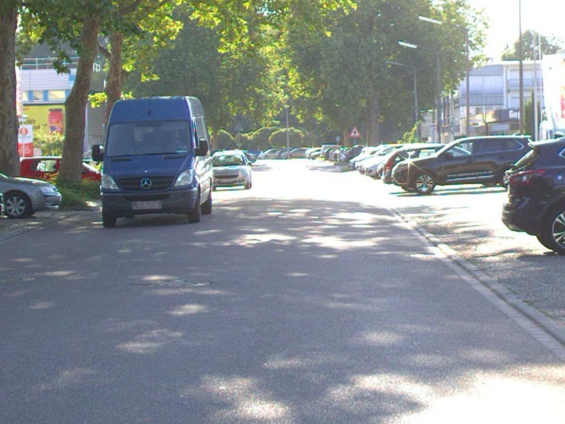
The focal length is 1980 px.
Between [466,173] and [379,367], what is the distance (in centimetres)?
4838

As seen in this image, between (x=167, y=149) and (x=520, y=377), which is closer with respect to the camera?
(x=520, y=377)

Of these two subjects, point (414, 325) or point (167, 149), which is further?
point (167, 149)

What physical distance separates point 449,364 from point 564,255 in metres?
13.2

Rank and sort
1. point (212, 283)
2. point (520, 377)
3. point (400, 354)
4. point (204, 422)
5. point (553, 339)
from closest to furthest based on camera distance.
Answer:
point (204, 422) → point (520, 377) → point (400, 354) → point (553, 339) → point (212, 283)

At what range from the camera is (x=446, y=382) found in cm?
1192

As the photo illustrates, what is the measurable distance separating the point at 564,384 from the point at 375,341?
288 cm

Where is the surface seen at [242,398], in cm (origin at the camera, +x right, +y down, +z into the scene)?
(-22, 103, 1107)

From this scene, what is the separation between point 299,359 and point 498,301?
609 cm

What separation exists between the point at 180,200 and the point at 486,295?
66.9 ft

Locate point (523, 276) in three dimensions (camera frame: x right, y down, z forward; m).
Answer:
(2.66, 0.71, 21.77)

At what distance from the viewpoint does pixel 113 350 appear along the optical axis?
13.7m

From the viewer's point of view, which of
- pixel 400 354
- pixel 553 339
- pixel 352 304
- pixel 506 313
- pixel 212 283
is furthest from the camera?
pixel 212 283

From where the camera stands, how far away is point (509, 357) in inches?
522

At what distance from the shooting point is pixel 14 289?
2119cm

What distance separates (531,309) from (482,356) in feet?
14.8

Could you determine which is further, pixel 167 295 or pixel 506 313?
pixel 167 295

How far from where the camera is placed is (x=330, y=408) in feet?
35.2

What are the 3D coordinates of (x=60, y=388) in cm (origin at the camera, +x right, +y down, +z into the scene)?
(-126, 100, 1136)

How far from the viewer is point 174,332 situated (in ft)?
49.7

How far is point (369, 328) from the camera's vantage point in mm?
15541

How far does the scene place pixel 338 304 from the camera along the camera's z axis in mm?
18362

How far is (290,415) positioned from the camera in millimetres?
10320
